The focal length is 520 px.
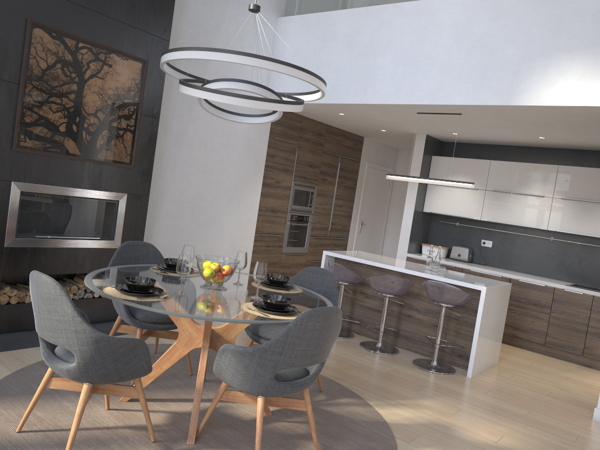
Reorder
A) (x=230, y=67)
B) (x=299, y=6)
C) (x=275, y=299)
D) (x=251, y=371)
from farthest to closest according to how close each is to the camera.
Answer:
(x=299, y=6)
(x=230, y=67)
(x=275, y=299)
(x=251, y=371)

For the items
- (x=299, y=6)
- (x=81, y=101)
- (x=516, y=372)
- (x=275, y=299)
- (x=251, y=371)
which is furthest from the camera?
(x=299, y=6)

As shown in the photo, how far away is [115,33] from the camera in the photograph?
445cm

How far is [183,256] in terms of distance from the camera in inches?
114

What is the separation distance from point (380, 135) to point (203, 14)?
3339mm

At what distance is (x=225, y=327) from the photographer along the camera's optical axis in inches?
127

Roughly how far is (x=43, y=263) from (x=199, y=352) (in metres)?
1.47

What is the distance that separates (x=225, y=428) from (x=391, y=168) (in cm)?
688

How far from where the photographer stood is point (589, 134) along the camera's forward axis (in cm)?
544

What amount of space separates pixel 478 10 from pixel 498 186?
255cm

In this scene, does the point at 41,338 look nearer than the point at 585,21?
Yes

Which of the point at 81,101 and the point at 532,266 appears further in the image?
the point at 532,266

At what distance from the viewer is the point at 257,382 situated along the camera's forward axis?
2.58m

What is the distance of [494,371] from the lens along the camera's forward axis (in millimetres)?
5079

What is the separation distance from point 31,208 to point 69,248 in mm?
472

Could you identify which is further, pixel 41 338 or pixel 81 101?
pixel 81 101

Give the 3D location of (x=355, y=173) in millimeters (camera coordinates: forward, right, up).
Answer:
(8326, 887, 831)

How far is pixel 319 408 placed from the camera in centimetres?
355

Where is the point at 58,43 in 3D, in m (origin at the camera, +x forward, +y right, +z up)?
(4.08, -1.90, 1.43)

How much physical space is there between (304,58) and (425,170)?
234cm

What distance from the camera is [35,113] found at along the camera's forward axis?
13.2 ft

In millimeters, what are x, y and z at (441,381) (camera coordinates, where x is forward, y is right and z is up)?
(4546, 1238, -1366)

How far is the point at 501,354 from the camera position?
5786 mm
